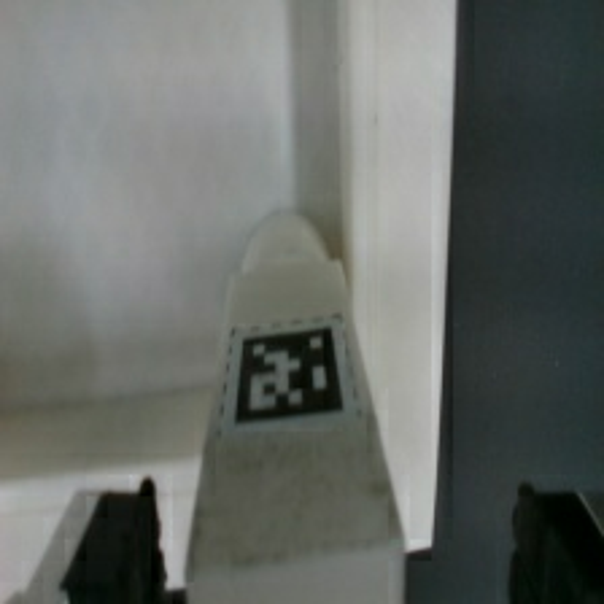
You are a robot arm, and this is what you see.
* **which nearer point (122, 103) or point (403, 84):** Point (403, 84).
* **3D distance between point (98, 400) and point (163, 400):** 24 millimetres.
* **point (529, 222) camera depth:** 153 millimetres.
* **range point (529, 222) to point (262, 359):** 111 millimetres.
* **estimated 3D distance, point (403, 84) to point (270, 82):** 43 millimetres.
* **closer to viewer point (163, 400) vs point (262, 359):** Point (262, 359).
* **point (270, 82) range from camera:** 135 millimetres.
